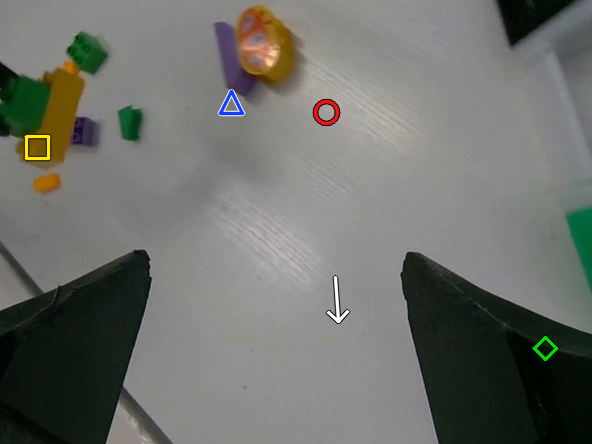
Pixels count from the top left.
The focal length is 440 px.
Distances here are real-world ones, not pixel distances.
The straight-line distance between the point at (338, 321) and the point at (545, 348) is 13 inches.
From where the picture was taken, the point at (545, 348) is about 3 inches away.
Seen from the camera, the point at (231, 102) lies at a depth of 17 inches.
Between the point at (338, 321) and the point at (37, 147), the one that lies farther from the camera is the point at (338, 321).
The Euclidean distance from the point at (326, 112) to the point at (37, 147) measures 9 inches.
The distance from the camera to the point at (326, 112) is 15 inches.
